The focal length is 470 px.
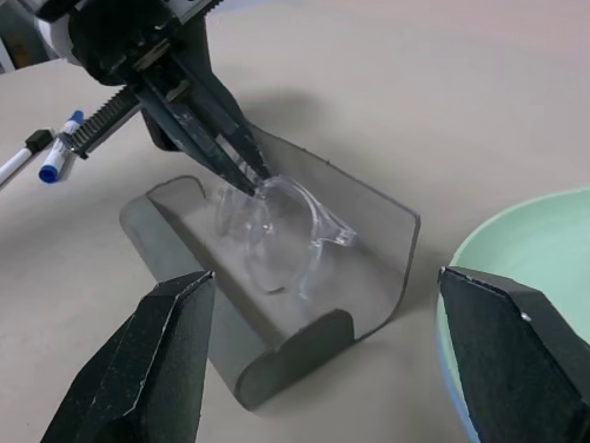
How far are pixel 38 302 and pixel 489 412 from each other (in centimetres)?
24.2

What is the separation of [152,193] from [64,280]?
0.236 feet

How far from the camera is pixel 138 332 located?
0.07m

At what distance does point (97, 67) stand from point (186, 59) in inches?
1.46

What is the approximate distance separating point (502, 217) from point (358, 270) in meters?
0.07

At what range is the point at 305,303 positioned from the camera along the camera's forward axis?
0.21 meters

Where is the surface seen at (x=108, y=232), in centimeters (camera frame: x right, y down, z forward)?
(-11.9, 0.7, 29.2)

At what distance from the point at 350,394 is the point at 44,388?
0.452 ft

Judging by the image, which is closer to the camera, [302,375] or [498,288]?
[498,288]

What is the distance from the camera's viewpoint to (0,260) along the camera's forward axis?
280 millimetres

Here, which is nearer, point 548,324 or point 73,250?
point 548,324

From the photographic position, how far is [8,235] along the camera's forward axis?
30.1 cm

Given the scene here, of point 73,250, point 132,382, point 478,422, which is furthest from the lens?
point 73,250

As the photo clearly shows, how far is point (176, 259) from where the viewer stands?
21.7cm

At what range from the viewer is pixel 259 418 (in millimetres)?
178

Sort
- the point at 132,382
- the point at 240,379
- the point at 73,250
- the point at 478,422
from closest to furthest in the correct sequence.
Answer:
the point at 132,382
the point at 478,422
the point at 240,379
the point at 73,250

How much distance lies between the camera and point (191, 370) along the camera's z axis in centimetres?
8.1

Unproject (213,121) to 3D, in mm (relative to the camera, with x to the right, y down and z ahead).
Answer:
(-36, -44, 204)

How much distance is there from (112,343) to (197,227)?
0.655 feet

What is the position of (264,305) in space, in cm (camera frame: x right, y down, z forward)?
(-1.4, 3.9, 21.5)

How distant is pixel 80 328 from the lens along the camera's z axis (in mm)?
230

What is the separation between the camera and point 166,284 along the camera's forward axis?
9.1 cm

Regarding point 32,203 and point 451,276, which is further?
point 32,203
